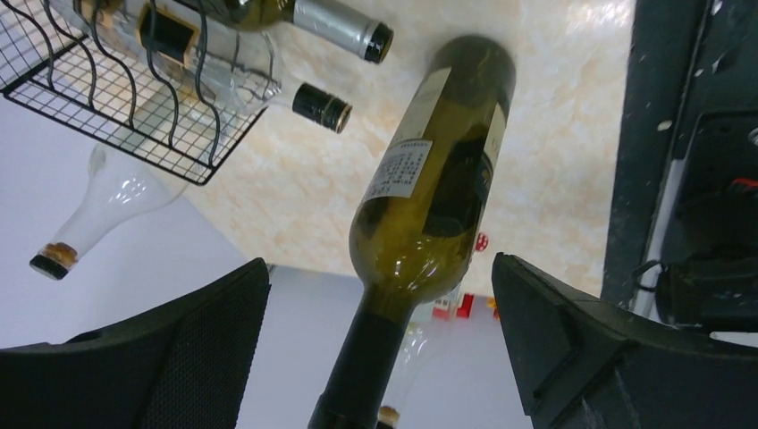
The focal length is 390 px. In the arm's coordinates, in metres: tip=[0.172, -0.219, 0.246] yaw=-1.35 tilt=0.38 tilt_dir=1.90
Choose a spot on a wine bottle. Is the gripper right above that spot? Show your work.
Wine bottle: at (414, 227)
Where the gripper would land: (504, 9)
Offset right in the image ≈ -0.002 m
Offset up in the image ≈ -0.032 m
Image right, in the arm's axes = (cos(yaw), sin(yaw)) = (cos(-1.35), sin(-1.35)) = (0.219, -0.976)
Image up, in the arm's axes = (-sin(yaw), cos(yaw)) = (0.976, 0.219)
Move = offset right × image right + offset up × image up = -0.002 × (0.219, -0.976) + (-0.032) × (0.976, 0.219) = (-0.032, -0.005) m
Goal = tip + move = (0.172, -0.219) + (-0.032, -0.005) = (0.140, -0.224) m
Length of the move = √((-0.032)² + (-0.005)²) = 0.032 m
Lined up (within 0.02 m)? 0.032 ≥ 0.02, so no
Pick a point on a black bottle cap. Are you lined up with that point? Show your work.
Black bottle cap: at (383, 36)
Where the gripper would land: (504, 9)
Offset right in the image ≈ -0.072 m
Offset up in the image ≈ -0.005 m
Image right, in the arm's axes = (cos(yaw), sin(yaw)) = (cos(-1.35), sin(-1.35)) = (0.219, -0.976)
Image up, in the arm's axes = (-sin(yaw), cos(yaw)) = (0.976, 0.219)
Move = offset right × image right + offset up × image up = -0.072 × (0.219, -0.976) + (-0.005) × (0.976, 0.219) = (-0.021, 0.069) m
Goal = tip + move = (0.172, -0.219) + (-0.021, 0.069) = (0.151, -0.150) m
Length of the move = √((-0.021)² + 0.069²) = 0.072 m
Lined up (within 0.02 m)? 0.072 ≥ 0.02, so no
